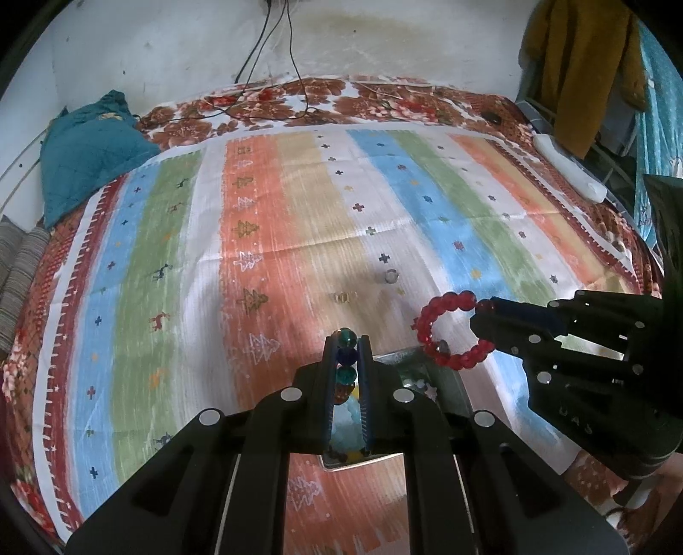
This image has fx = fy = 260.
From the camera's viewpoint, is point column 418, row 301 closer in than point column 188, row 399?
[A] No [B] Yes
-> [A] No
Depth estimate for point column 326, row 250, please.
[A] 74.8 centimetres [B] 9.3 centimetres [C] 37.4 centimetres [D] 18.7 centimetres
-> [C] 37.4 centimetres
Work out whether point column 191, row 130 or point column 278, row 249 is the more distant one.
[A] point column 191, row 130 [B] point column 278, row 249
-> [A] point column 191, row 130
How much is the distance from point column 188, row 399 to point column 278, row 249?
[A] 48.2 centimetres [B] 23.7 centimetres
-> [B] 23.7 centimetres
